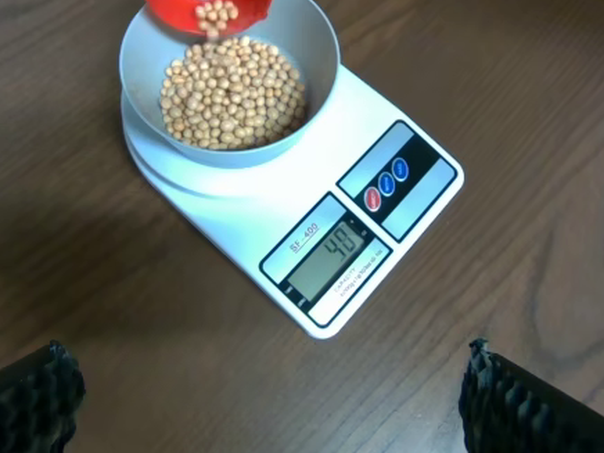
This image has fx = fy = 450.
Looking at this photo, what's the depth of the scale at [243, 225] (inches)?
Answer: approximately 10.9 inches
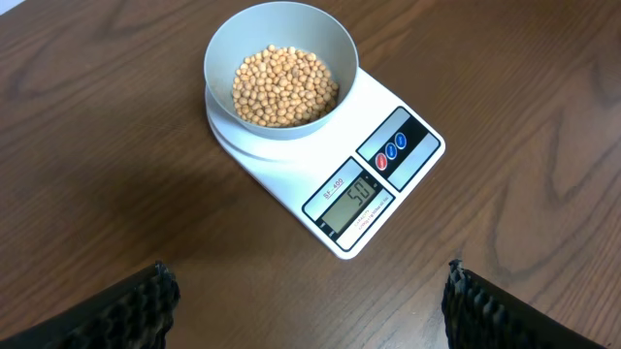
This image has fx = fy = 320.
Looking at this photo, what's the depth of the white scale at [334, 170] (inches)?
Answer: approximately 11.2 inches
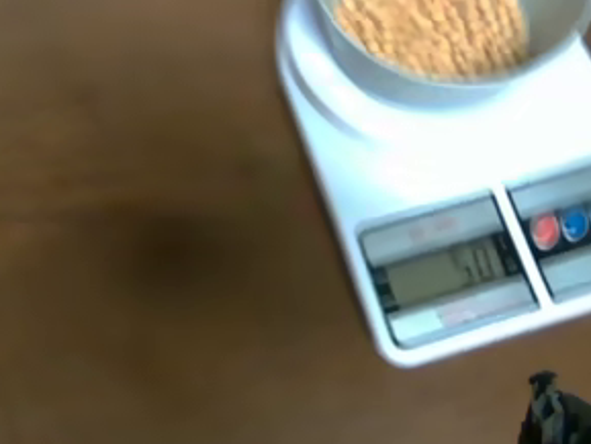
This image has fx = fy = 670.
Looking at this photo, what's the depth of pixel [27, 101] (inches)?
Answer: approximately 13.8 inches
